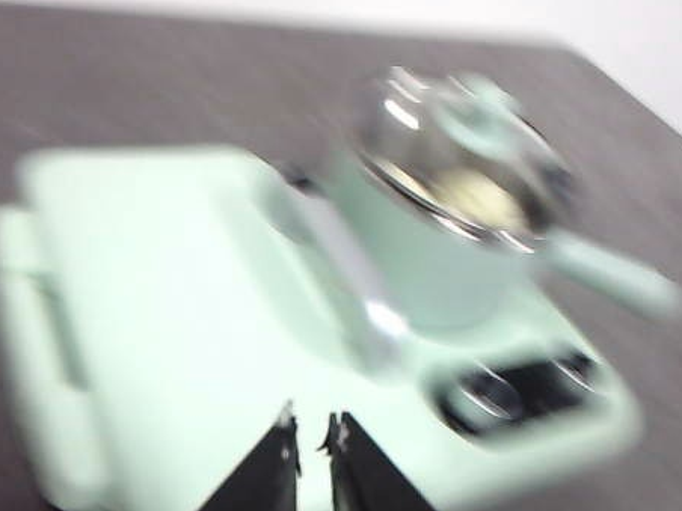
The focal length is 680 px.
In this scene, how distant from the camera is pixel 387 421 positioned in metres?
0.341

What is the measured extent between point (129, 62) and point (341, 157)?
33.9cm

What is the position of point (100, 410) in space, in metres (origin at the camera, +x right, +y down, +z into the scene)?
(-0.108, 0.070, 0.303)

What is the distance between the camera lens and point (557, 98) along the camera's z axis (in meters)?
0.954

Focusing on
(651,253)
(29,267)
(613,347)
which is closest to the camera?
(29,267)

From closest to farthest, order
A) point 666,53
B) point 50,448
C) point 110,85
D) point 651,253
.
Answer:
point 50,448, point 110,85, point 651,253, point 666,53

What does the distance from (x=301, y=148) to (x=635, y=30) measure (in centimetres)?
80.0

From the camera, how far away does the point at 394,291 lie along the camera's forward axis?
0.431 m

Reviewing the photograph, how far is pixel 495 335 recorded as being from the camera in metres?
0.466

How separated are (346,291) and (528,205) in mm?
158

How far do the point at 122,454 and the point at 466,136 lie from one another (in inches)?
10.52

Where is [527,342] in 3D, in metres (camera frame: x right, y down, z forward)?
(0.127, 0.060, 0.471)

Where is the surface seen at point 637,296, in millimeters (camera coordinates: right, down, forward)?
(195, 27, 460)

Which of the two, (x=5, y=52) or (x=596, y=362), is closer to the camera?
(x=596, y=362)

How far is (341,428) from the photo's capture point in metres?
0.118

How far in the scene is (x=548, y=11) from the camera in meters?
1.062

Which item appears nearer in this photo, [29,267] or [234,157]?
[29,267]

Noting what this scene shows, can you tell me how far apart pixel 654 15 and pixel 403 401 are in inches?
42.48

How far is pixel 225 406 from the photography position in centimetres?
31.9

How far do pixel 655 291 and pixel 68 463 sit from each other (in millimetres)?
370

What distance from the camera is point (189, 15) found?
2.585 ft

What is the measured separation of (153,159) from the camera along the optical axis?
0.439 metres

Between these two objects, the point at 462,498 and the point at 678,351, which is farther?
the point at 678,351
